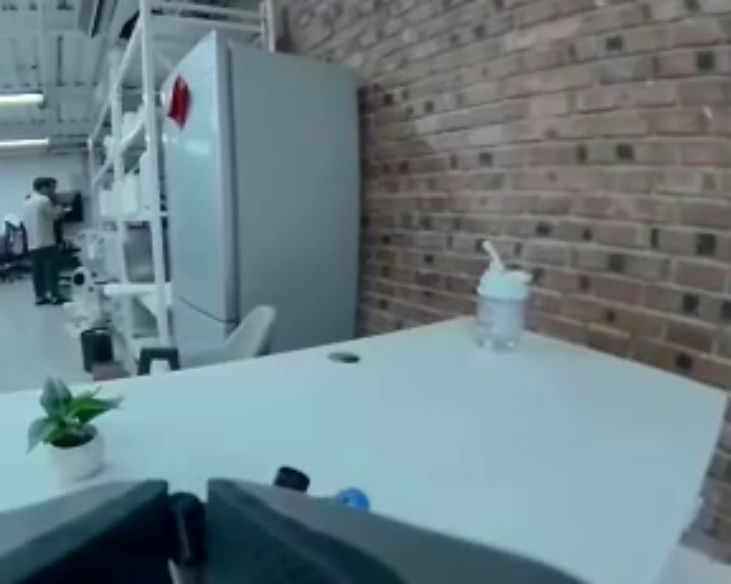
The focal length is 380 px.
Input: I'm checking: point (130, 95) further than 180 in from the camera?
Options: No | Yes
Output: No
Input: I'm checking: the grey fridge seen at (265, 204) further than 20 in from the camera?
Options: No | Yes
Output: Yes
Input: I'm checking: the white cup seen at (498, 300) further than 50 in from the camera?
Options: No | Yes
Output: No
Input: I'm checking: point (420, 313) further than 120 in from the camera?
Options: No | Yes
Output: No
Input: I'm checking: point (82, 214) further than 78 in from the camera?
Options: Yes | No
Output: Yes
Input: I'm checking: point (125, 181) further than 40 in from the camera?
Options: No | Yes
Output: Yes
